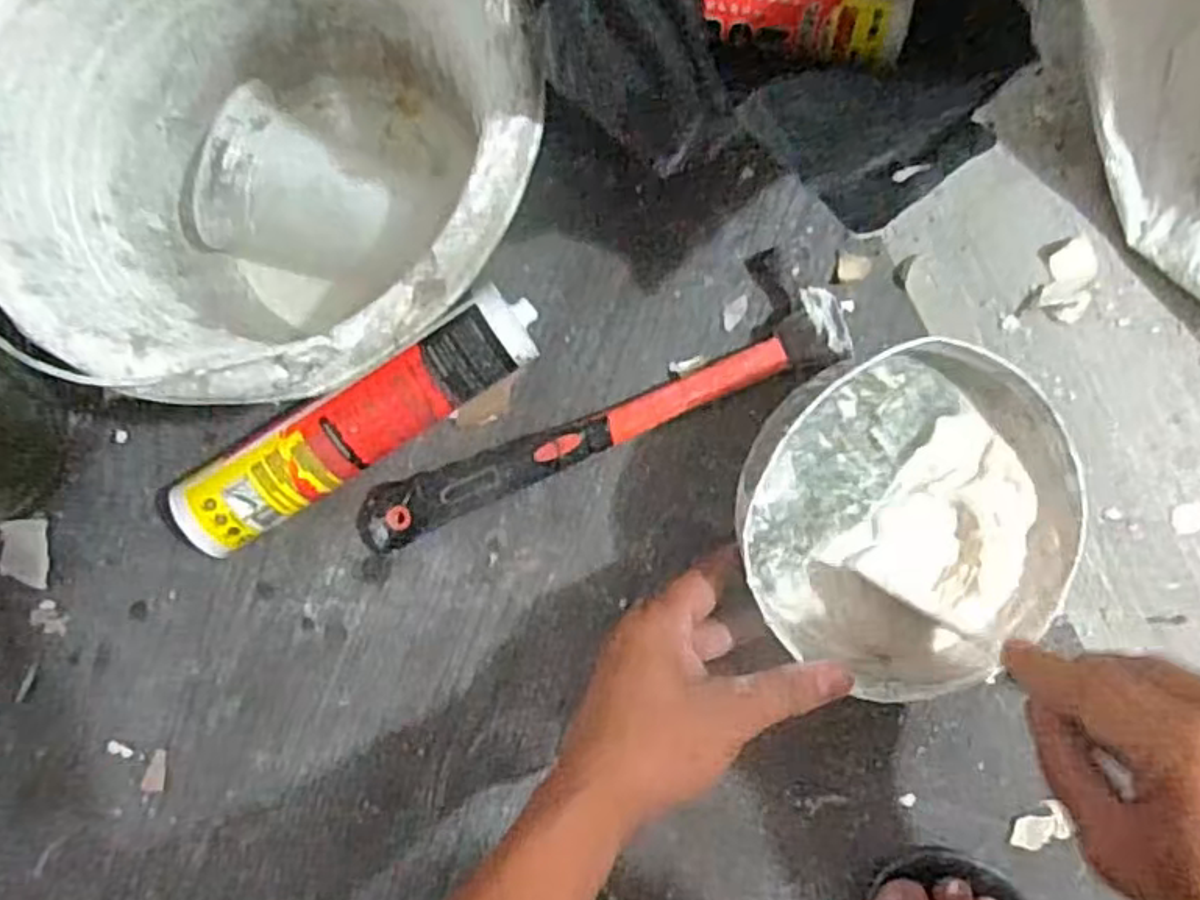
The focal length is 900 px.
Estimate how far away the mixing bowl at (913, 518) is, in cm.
45.9
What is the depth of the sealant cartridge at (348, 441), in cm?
50.5
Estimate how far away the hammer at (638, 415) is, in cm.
51.3
